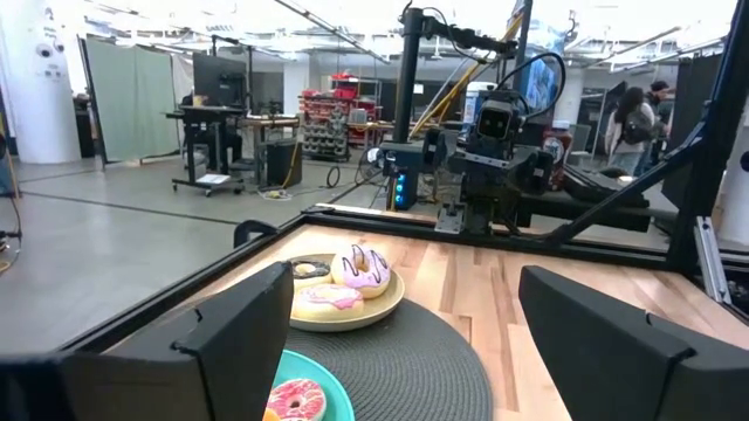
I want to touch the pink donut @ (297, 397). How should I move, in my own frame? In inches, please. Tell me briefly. The move is 2.8 inches to the left, 6.6 inches down and 4.7 inches forward.
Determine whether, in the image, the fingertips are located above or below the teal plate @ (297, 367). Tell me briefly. The fingertips appear above the teal plate @ (297, 367) in the image.
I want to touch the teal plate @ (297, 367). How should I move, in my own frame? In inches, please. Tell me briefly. The move is 3.1 inches to the left, 6.8 inches down and 6.1 inches forward.
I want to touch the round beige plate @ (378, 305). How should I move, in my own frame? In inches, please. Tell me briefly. The move is 0.4 inches to the left, 7.1 inches down and 10.2 inches forward.
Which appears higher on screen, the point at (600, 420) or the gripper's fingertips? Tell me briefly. In the photo, the gripper's fingertips appear higher than the point at (600, 420).
